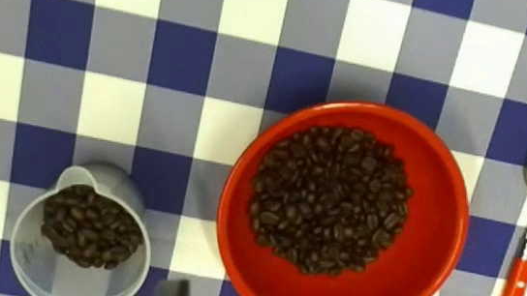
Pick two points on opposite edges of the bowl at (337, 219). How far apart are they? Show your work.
Actual span ~ 16.1 cm
Endpoints: (216, 231), (468, 208)
Span in the image = sqrt((468 - 216)**2 + (231 - 208)**2) = 253 px
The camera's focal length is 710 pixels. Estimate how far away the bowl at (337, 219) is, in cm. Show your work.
Distance = focal length * actual span / span in the image = 710 * 16.1 / 253 = 45.2 cm
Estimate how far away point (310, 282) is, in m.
0.51
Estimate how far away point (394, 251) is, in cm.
50.3
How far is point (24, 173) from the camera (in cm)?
49.1
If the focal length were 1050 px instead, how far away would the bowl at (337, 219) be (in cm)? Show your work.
Distance = focal length * actual span / span in the image = 1050 * 16.1 / 253 = 66.8 cm
